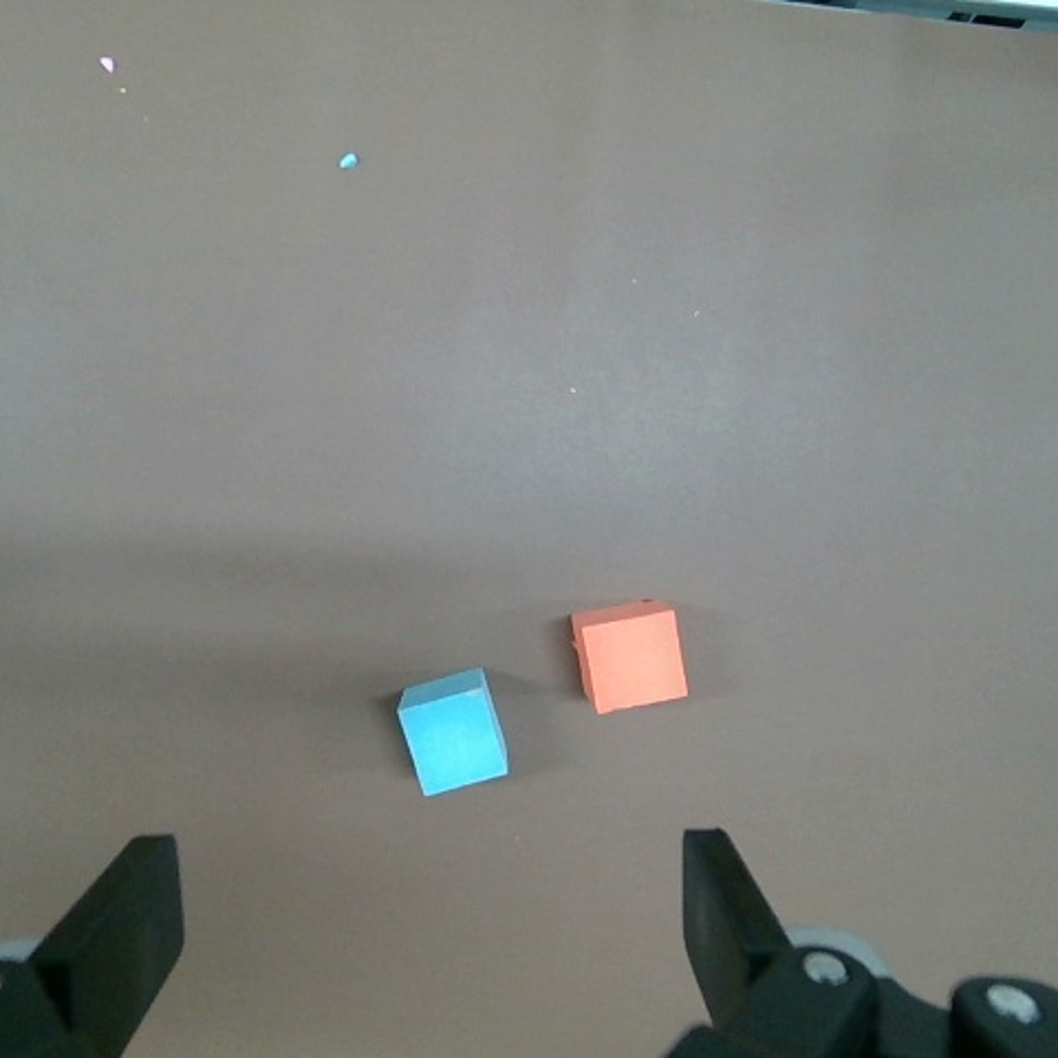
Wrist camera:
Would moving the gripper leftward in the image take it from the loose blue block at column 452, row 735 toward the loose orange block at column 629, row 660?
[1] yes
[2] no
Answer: 2
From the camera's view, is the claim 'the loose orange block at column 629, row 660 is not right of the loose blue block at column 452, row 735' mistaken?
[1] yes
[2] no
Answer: 1
